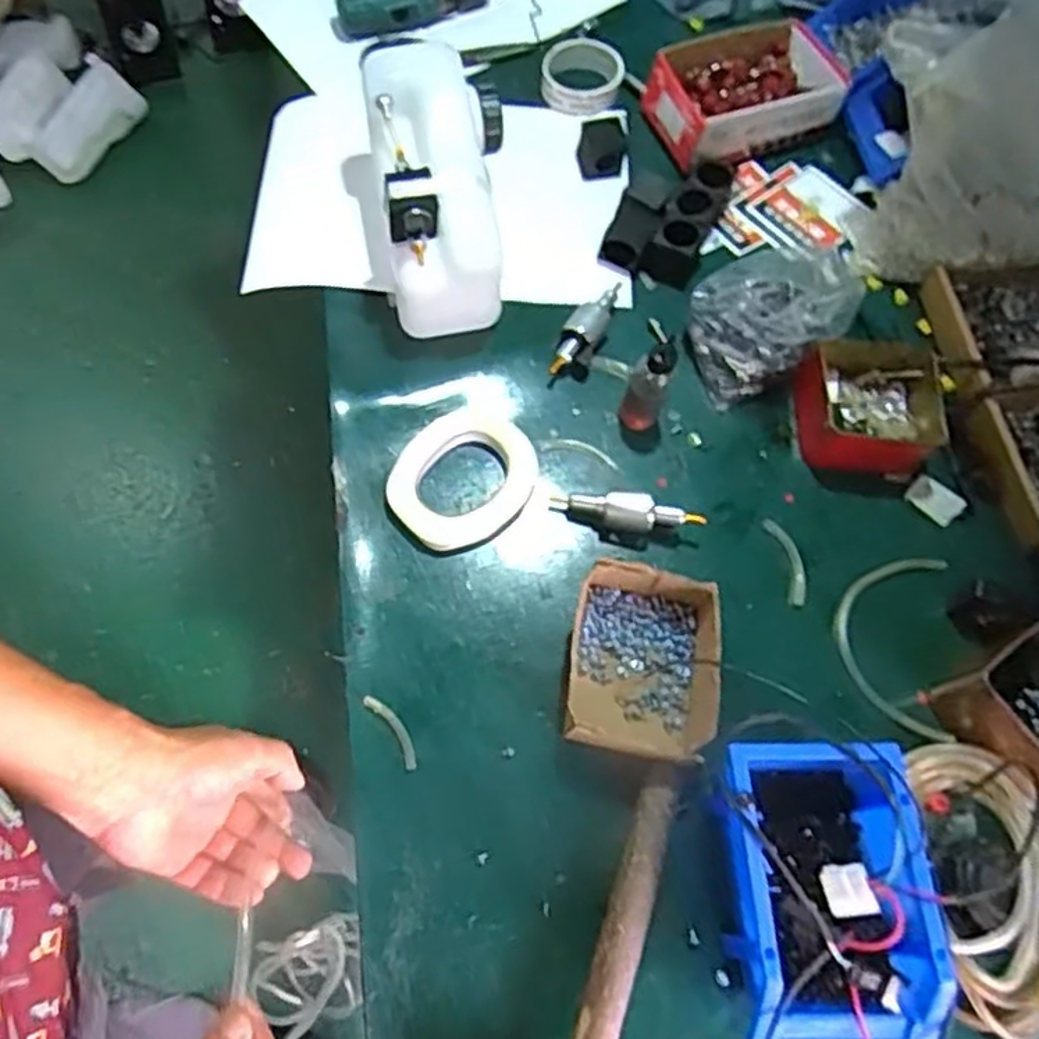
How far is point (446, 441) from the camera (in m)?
0.72
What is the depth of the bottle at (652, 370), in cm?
71.8
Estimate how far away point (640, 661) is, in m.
0.61
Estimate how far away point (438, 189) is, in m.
0.74
